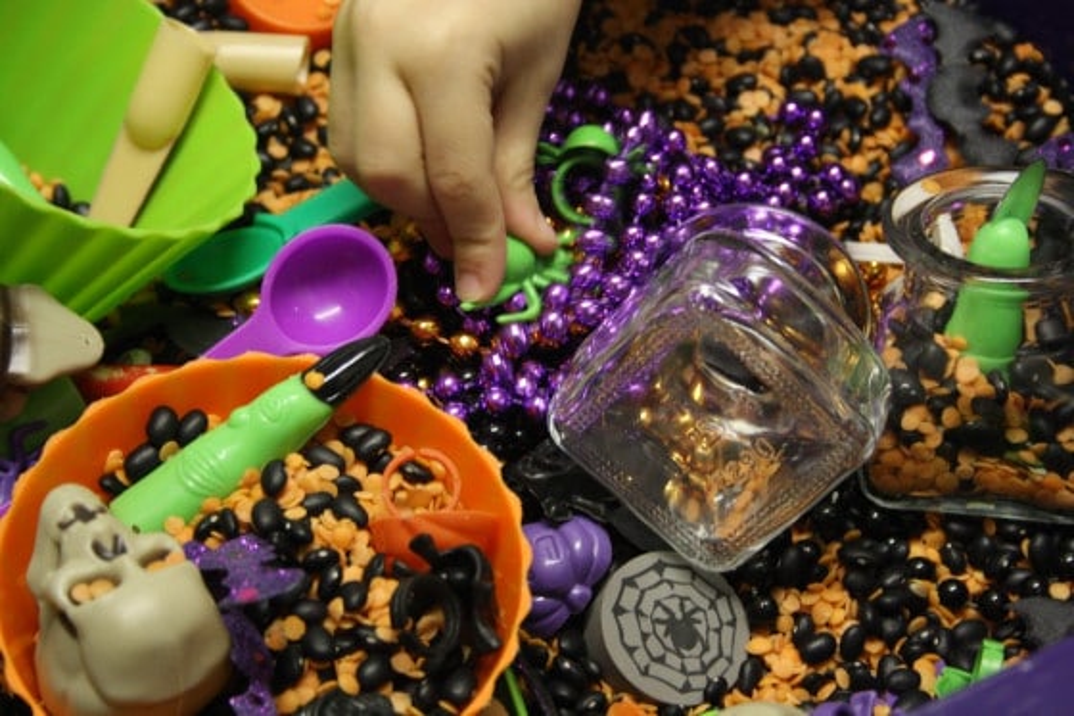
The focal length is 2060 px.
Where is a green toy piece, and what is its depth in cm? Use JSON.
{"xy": [994, 296], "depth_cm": 52.5}
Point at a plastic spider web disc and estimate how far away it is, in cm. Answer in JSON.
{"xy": [666, 628], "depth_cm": 53.8}
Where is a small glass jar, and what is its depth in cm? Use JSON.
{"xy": [729, 386], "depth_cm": 54.8}
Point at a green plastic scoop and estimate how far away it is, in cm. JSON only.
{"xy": [263, 240], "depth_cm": 59.4}
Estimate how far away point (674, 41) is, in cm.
65.4
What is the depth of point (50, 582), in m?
0.454
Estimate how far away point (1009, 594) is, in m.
0.549
